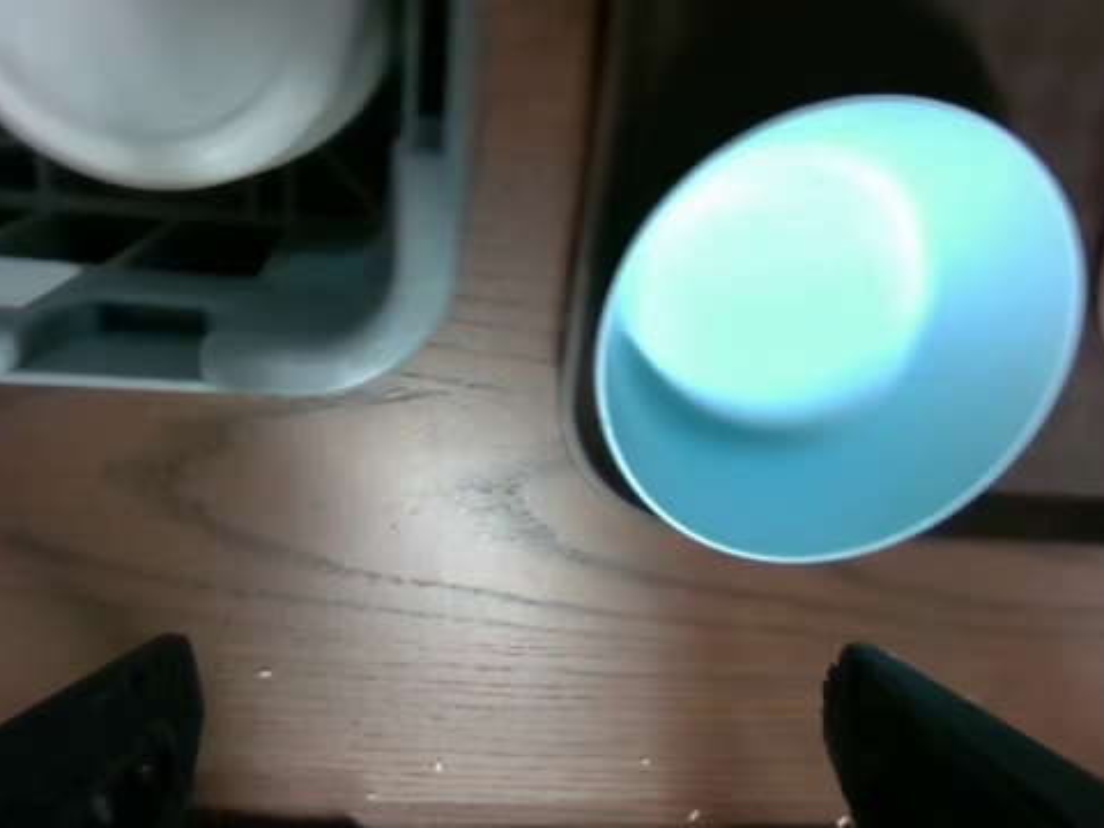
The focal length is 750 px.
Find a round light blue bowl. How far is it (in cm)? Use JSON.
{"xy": [790, 493], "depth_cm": 22.3}
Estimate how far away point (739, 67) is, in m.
0.197
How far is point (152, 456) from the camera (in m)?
0.234
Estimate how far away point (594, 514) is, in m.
0.253
